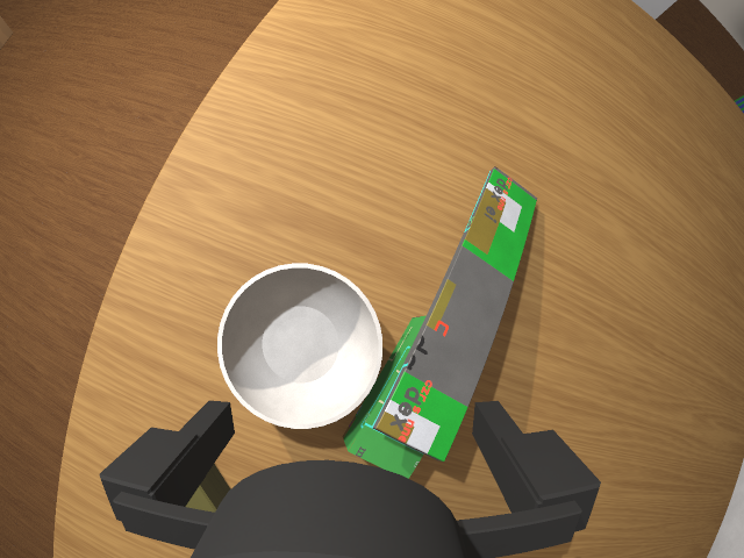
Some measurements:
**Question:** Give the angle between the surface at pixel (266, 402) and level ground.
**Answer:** 66 deg

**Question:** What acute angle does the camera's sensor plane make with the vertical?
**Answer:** 77 deg

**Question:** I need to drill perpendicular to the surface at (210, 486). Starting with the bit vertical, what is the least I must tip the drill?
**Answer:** 90 deg

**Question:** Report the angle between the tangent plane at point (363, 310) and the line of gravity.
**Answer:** 18 deg

